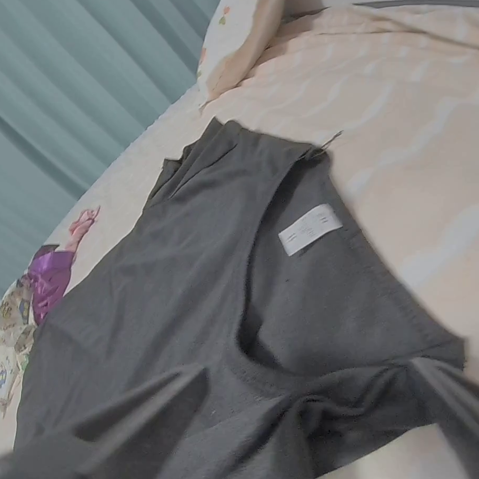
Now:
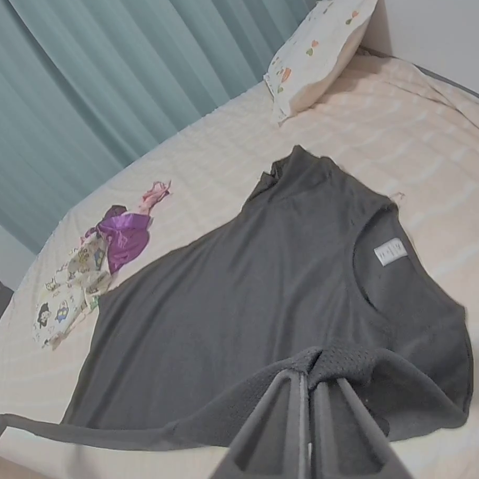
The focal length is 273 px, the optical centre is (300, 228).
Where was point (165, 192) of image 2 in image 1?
[91, 220]
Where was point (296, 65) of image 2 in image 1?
[211, 41]
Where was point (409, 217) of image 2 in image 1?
[348, 176]
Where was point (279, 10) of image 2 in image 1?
[211, 4]
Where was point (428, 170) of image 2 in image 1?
[375, 104]
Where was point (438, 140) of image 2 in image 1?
[386, 67]
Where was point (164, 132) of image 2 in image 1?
[112, 157]
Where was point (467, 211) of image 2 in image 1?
[452, 146]
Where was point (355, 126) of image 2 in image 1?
[279, 87]
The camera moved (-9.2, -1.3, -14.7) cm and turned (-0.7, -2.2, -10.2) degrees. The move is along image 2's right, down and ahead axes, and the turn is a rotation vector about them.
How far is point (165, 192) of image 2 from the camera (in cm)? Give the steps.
Same point in image 1: (91, 220)
Lens distortion: too large to triangulate
Depth by eye ≈ 75.2 cm
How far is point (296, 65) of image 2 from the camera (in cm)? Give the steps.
Same point in image 1: (211, 41)
Lens distortion: too large to triangulate
Depth by eye ≈ 67.2 cm
